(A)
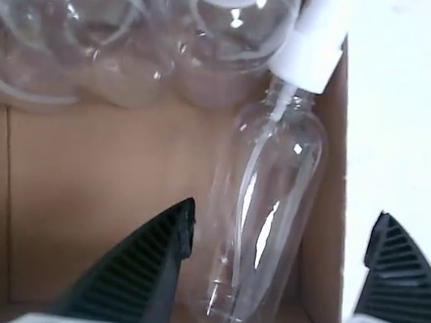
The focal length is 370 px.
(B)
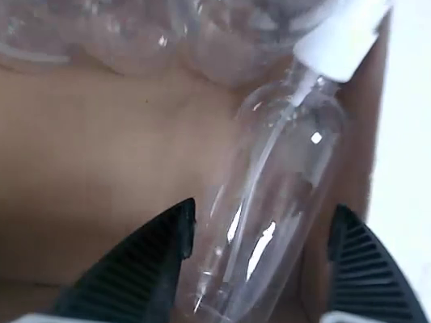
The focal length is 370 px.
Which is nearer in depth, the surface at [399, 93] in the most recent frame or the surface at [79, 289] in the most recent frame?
surface at [79, 289] in the most recent frame

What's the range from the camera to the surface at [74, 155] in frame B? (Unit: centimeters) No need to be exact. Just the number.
18

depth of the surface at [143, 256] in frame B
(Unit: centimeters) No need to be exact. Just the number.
10

